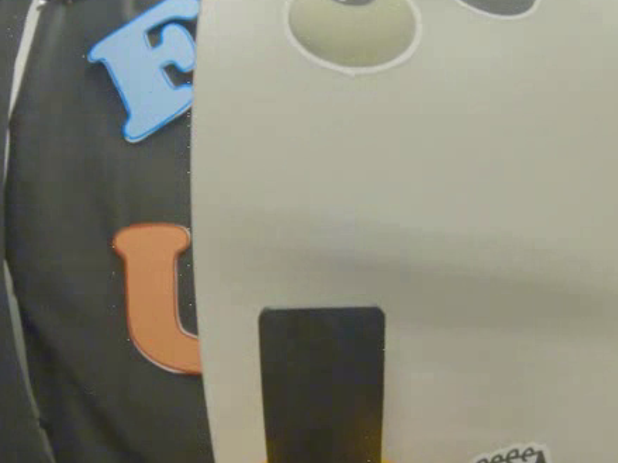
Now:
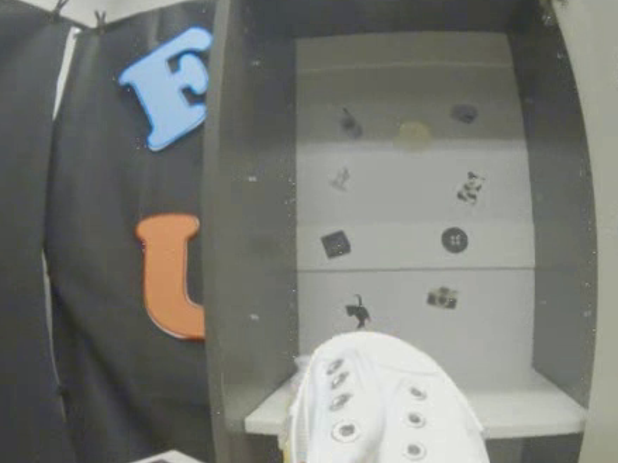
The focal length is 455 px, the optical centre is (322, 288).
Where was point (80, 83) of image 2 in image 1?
[43, 63]
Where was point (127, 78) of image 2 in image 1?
[98, 54]
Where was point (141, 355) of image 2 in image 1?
[130, 391]
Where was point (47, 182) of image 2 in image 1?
[7, 184]
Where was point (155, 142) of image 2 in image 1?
[133, 132]
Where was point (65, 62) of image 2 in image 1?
[25, 40]
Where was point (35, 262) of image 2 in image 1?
[0, 281]
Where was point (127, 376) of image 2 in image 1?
[116, 412]
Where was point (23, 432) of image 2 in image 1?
out of view
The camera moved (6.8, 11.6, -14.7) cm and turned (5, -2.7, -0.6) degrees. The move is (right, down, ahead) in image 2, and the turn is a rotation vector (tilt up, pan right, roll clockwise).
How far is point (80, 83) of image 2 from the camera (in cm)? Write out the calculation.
In image 1: (43, 63)
Lens distortion: too large to triangulate
Depth by eye ≈ 96.5 cm
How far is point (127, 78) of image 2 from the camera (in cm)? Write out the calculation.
In image 1: (98, 54)
Lens distortion: too large to triangulate
Depth by eye ≈ 96.2 cm
